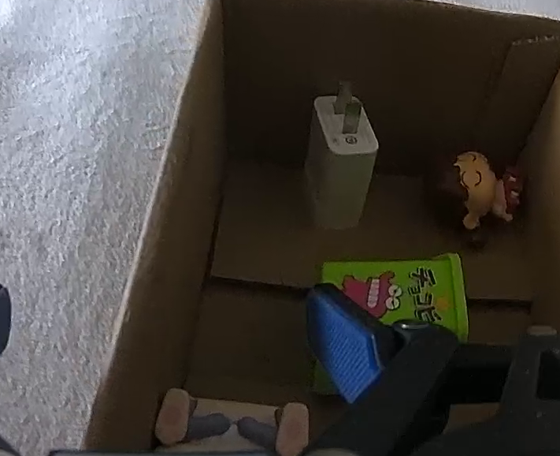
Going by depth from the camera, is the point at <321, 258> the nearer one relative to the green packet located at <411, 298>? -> nope
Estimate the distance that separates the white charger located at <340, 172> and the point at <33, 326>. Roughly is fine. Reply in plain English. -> The distance of the white charger located at <340, 172> from the point at <33, 326> is about 5 inches.
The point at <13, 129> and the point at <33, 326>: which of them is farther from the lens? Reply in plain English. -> Of the point at <13, 129> and the point at <33, 326>, the one farther from the camera is the point at <13, 129>.
